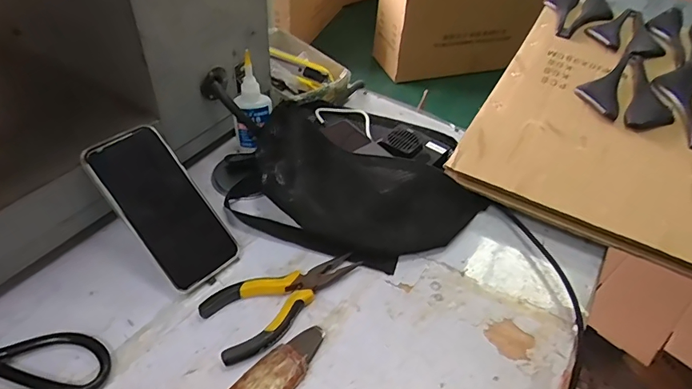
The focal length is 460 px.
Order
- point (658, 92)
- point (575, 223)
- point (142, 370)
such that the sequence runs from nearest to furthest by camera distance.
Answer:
point (142, 370)
point (575, 223)
point (658, 92)

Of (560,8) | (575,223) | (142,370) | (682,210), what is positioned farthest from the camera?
(560,8)

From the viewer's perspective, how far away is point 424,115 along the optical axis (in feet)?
2.20

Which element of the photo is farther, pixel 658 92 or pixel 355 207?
pixel 658 92

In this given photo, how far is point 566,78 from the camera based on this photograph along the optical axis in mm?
726

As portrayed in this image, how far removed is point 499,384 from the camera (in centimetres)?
39.8

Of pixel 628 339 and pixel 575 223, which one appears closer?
pixel 575 223

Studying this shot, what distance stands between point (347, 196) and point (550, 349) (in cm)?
24.2

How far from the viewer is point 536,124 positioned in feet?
2.04

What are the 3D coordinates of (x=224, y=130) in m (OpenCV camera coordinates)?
(-0.151, -0.080, 0.571)

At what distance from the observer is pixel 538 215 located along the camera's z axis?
1.701 ft

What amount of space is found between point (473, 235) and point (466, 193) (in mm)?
51

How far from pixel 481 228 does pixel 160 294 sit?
352mm

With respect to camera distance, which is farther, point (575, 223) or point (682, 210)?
point (682, 210)

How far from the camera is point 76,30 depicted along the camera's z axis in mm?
486

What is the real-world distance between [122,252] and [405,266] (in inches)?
11.44

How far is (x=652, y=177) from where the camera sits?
570 millimetres

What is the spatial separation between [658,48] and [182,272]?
89.0 cm

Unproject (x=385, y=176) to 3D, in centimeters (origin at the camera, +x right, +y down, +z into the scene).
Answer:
(4.2, -1.9, 49.7)

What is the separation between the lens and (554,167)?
22.97 inches

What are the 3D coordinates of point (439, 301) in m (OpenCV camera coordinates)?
(0.093, 0.106, 0.456)

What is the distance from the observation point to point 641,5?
1.22 metres

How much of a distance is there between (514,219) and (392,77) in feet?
6.20
